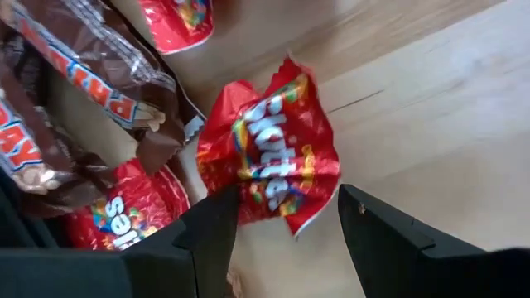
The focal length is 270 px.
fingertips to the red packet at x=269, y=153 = 2.7 centimeters
